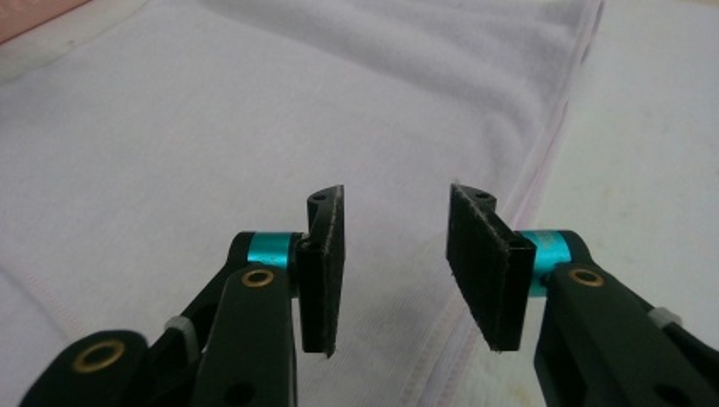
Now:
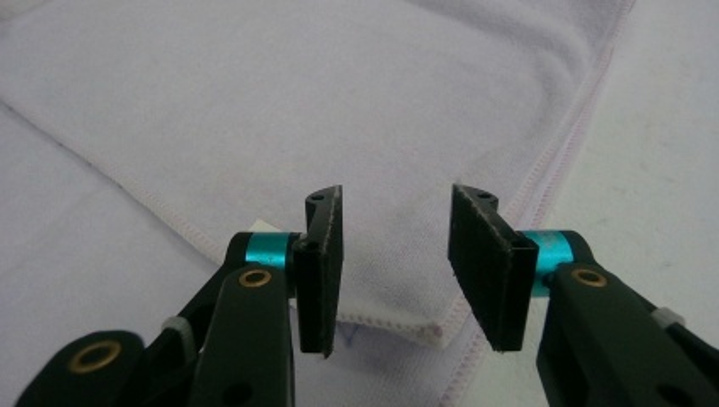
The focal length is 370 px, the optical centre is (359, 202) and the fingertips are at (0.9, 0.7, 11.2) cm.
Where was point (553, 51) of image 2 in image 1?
[502, 113]
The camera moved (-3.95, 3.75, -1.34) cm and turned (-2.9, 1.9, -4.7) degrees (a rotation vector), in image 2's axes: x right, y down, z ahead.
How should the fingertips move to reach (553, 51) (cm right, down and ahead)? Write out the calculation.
In image 1: (502, 113)
Lens distortion: small
Corrected for the turn = (502, 113) rotated by (2.9, -1.9, 4.7) degrees = (497, 106)
Shift in x = 497 − 553 = -56 px
Pixels from centre = 497 − 359 = 138 px
Depth = (focal length × move right − pixels from centre × move ahead) / shift = (370 × (-3.95) − 138 × (-1.34)) / (-56) = (-1461.5 − (-184.92)) / (-56) = -1276.58 / (-56) = 22.8 cm
Right of the camera ≈ 12.1 cm
Down from the camera ≈ -9.5 cm
Offset = (right, down, depth) − fingertips = (12.1, -9.5, 22.8) − (0.9, 0.7, 11.2) = (11.2, -10.2, 11.6) cm
Between the fingers? no
